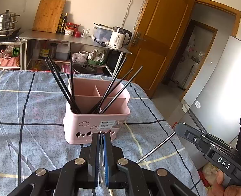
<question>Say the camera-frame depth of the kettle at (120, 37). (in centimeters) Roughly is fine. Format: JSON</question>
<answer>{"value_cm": 120}</answer>
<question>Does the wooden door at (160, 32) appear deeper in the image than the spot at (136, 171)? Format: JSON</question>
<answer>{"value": true}</answer>
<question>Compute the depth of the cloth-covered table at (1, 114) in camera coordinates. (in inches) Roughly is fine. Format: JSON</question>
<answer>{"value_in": 9}</answer>
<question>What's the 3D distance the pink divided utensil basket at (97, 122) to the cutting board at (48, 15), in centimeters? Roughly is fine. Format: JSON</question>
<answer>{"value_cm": 146}</answer>
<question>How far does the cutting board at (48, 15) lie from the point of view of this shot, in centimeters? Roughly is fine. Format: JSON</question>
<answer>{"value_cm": 103}</answer>
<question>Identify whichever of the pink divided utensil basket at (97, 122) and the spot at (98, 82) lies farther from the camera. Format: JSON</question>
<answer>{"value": "spot at (98, 82)"}</answer>
